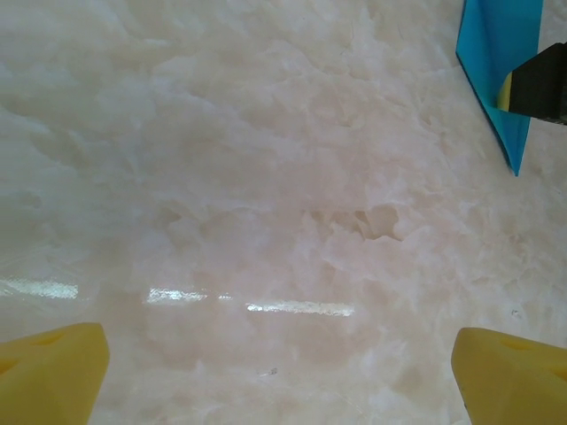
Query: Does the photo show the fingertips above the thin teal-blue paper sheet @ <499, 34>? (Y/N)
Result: N.
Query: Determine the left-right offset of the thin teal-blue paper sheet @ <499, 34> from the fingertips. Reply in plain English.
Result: Just about 0.217 m to the right.
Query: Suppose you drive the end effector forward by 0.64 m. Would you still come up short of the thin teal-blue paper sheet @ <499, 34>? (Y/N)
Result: N.
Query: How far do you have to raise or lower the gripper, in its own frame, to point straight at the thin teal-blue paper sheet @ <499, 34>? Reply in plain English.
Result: I'd say 0.083 m up.
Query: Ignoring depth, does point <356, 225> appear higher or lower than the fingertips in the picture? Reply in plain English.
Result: In the picture, point <356, 225> appears higher than the fingertips.
